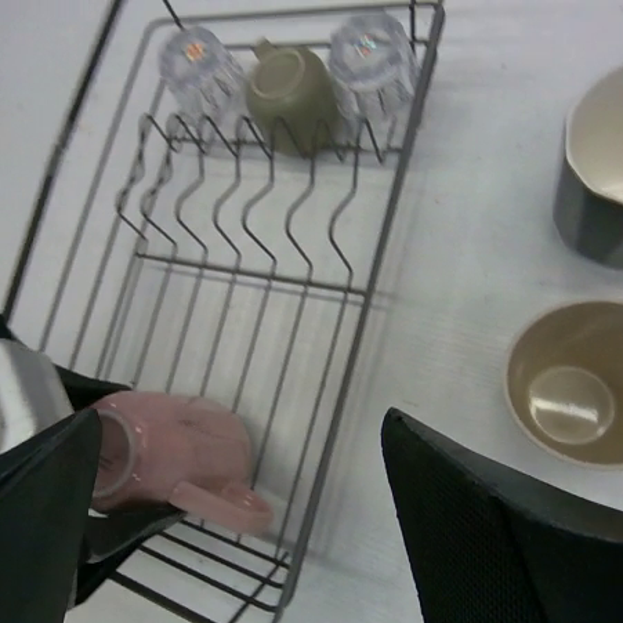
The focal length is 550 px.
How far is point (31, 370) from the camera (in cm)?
18.5
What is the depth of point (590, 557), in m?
0.06
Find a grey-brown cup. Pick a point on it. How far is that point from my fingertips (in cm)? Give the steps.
Where the fingertips would meet: pixel (237, 405), depth ≈ 14.9 cm
Grey-brown cup: pixel (288, 90), depth ≈ 37.1 cm
Ahead = object depth - fingertip depth = 37.1 - 14.9 = 22.2 cm
Right of the fingertips ≈ 3.2 cm
Down from the fingertips ≈ -18.9 cm
Total distance = sqrt(ahead^2 + right^2 + down^2) = sqrt(22.2^2 + 3.2^2 + (-18.9)^2) = 29.3 cm
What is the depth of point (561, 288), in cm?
34.6
